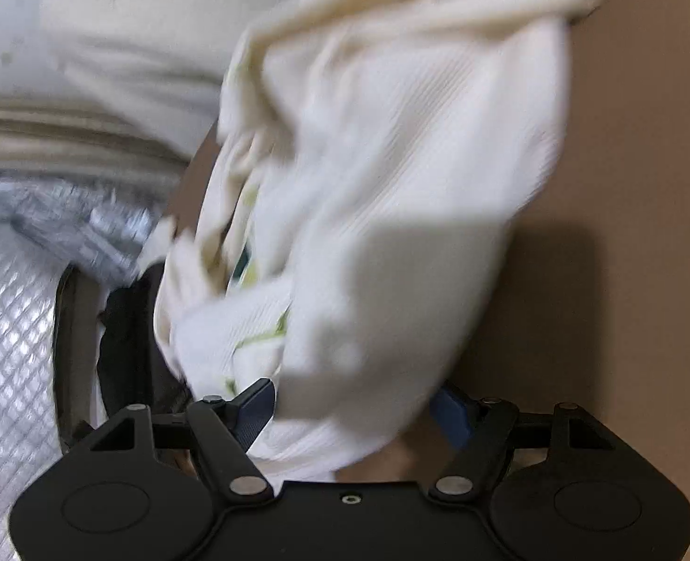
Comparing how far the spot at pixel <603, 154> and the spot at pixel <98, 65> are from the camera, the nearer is the spot at pixel <603, 154>.
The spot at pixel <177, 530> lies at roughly 3.8 cm from the camera.
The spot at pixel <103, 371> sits 62.3 cm from the camera.
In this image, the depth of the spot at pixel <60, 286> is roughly 90.4 cm.
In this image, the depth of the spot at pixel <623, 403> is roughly 10.1 cm.
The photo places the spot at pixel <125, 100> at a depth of 69.7 cm.
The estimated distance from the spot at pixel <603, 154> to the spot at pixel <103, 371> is 86.5 cm.
